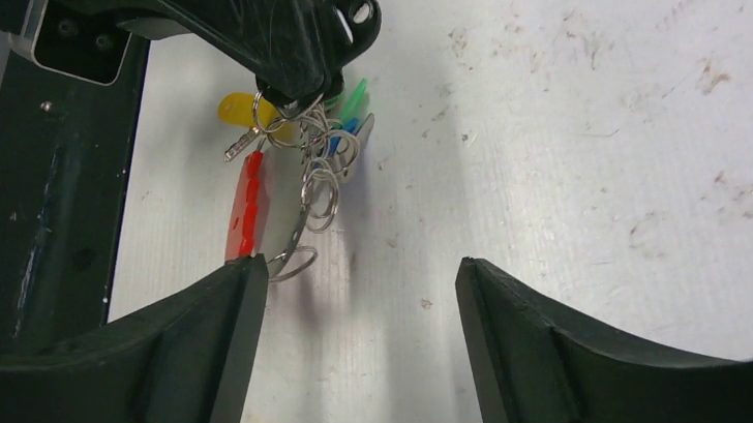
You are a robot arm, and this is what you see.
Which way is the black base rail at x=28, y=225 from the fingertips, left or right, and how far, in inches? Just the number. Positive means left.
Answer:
+9.1
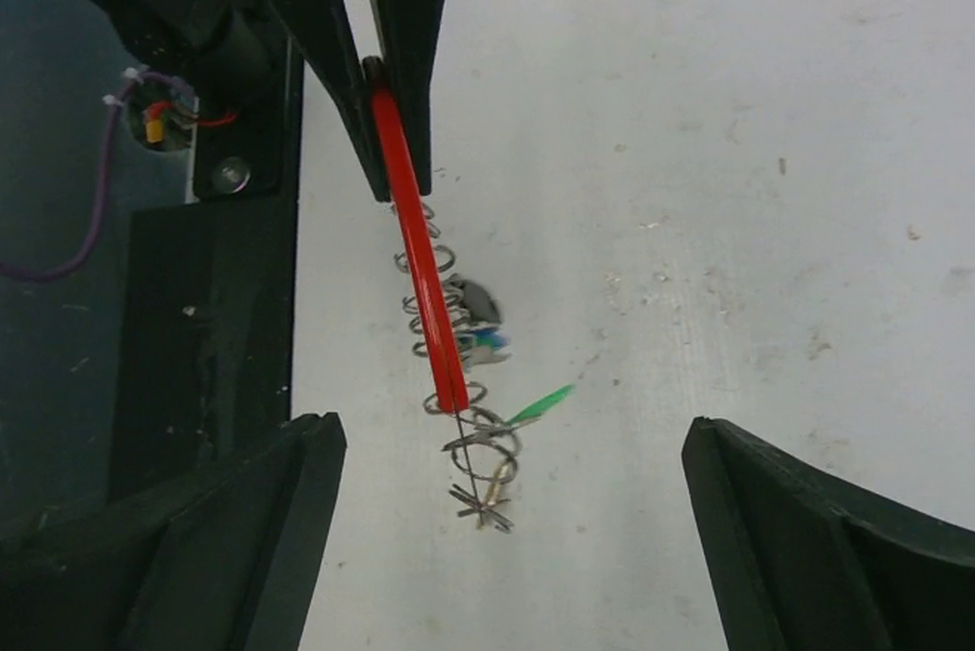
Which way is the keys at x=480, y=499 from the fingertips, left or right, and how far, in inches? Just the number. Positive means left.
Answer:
+1.0
